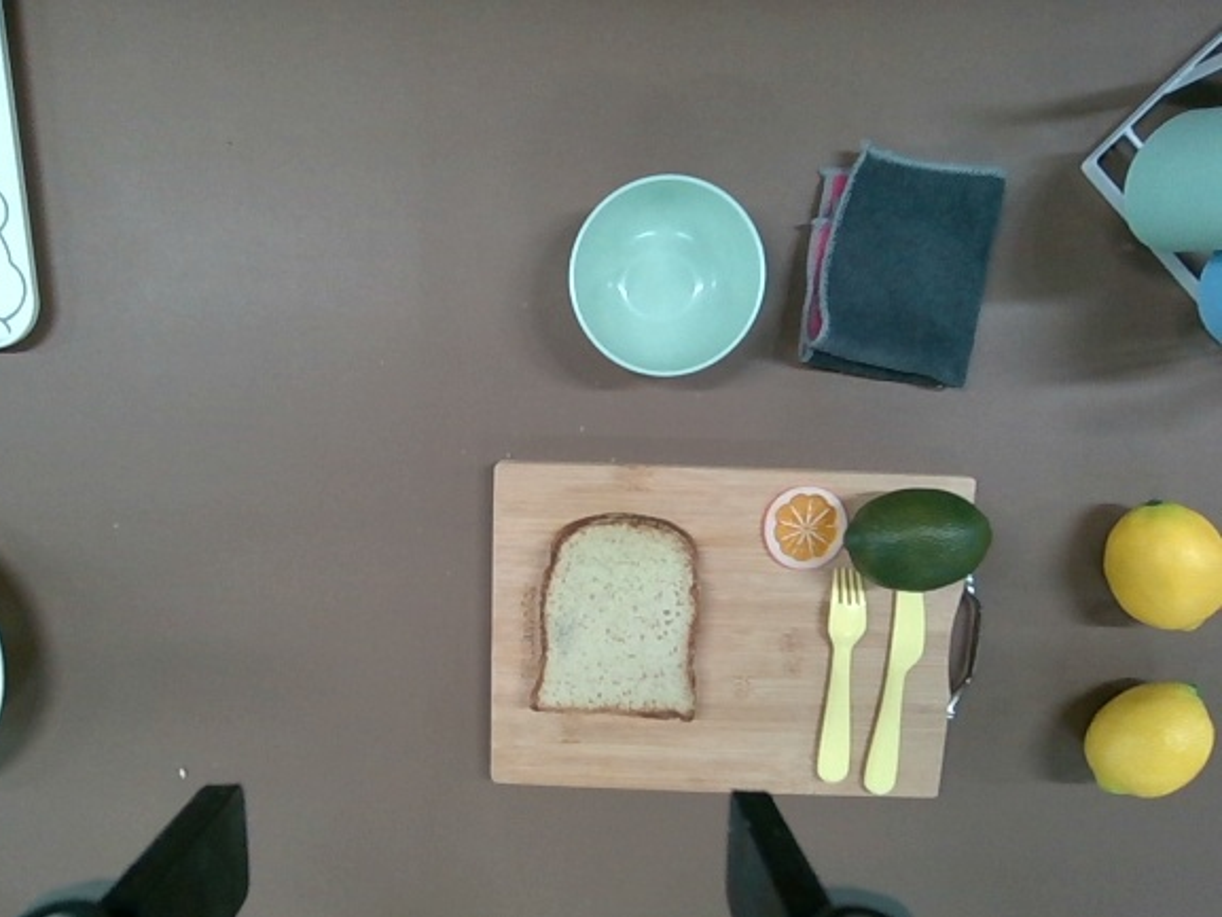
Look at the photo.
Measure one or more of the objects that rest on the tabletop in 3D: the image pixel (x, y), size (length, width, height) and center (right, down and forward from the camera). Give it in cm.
1. dark teal folded cloth: [901, 246]; [14.1, 11.5, 4.0]; [18.7, -12.3, 55.5] cm
2. yellow lemon: [1151, 740]; [7.0, 6.8, 5.9]; [36.3, 18.9, 58.2] cm
3. mint green bowl: [668, 272]; [12.0, 11.8, 4.8]; [3.4, -11.6, 54.7] cm

